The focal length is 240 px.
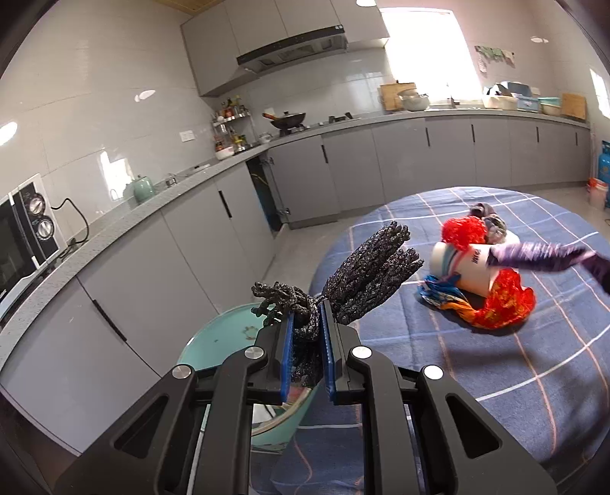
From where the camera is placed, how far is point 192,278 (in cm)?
82.3

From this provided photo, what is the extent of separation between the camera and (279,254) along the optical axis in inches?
68.69

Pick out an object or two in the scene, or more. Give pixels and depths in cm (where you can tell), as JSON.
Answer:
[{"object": "white paper cup", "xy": [465, 267], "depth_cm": 22.0}, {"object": "black glittery wrapper", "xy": [370, 274], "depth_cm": 13.8}, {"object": "teal bin", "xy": [214, 343], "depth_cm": 35.5}, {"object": "microwave", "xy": [23, 236]}]

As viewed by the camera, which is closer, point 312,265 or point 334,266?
point 334,266

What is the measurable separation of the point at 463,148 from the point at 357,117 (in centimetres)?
99.9

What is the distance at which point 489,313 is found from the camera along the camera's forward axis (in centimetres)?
18.1

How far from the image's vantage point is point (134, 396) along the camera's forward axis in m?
0.44

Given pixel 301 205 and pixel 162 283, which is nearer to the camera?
pixel 162 283

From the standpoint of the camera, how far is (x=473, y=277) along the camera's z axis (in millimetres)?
212

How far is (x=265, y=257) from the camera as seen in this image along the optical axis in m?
1.49

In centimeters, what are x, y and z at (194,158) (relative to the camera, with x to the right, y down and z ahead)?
(-90.6, -74.8, 167.2)

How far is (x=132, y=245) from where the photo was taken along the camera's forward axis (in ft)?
1.86

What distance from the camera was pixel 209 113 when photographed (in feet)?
6.18

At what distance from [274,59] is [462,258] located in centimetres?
226.6

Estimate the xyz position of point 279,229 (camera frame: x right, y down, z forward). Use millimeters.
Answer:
(-217, -174, 1942)

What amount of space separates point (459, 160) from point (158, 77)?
248.4 centimetres

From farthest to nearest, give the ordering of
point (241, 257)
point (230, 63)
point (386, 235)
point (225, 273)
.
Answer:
point (230, 63) > point (241, 257) > point (225, 273) > point (386, 235)

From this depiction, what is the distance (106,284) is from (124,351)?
0.637 feet
